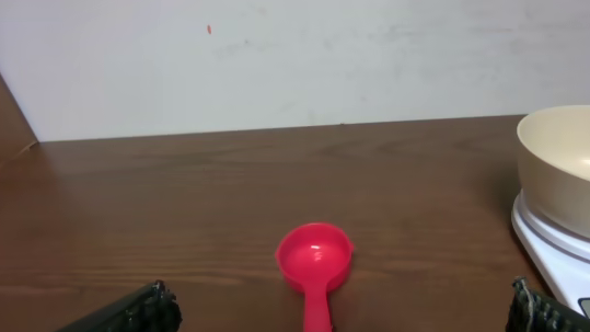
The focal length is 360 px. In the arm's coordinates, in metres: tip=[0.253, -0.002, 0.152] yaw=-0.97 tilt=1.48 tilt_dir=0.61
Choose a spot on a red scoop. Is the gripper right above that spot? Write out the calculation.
Red scoop: pixel (314, 251)
Where the gripper would land: below the picture
Error right in the picture ≈ -0.038 m
Error up in the picture ≈ 0.187 m
Picture right, in the arm's axes = (cos(yaw), sin(yaw)) = (cos(-0.97), sin(-0.97)) = (0.565, -0.825)
Picture up, in the arm's axes = (-sin(yaw), cos(yaw)) = (0.825, 0.565)
Move = error right × picture right + error up × picture up = -0.038 × (0.565, -0.825) + 0.187 × (0.825, 0.565) = (0.133, 0.137) m
Target = tip + move = (0.253, -0.002) + (0.133, 0.137) = (0.386, 0.135) m
Distance to move = √(0.133² + 0.137²) = 0.191 m
Lined up (within 0.02 m)? 0.191 ≥ 0.02, so no
